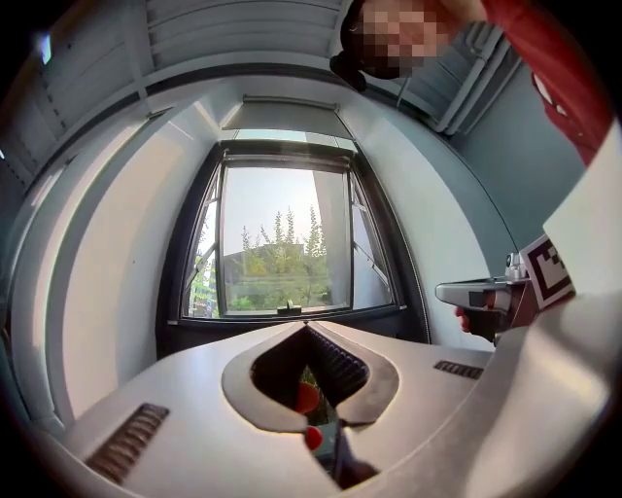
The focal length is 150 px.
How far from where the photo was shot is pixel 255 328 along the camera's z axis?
32.6 cm

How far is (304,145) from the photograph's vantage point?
2.130 feet

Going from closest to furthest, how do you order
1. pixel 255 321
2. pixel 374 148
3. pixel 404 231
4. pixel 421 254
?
1. pixel 255 321
2. pixel 421 254
3. pixel 404 231
4. pixel 374 148

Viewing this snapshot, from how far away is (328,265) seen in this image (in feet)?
2.532

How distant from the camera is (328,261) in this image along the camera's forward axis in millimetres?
772

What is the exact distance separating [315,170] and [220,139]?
0.525m

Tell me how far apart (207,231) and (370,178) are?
2.526 ft

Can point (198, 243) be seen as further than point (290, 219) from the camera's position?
No

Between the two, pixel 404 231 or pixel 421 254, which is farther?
pixel 404 231

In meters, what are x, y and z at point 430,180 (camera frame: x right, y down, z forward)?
(0.373, -0.214, 0.355)

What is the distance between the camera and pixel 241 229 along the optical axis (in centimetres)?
67.5

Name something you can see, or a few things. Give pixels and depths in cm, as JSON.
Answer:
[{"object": "pale housing", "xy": [284, 115], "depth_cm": 73.7}]

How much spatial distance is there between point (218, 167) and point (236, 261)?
0.442 meters

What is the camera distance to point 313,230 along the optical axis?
75.7 centimetres

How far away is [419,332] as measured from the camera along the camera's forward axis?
0.362 metres

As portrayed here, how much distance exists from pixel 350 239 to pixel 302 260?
0.273 m

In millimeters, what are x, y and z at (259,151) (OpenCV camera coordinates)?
(-237, -475, 615)

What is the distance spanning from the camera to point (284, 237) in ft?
2.369
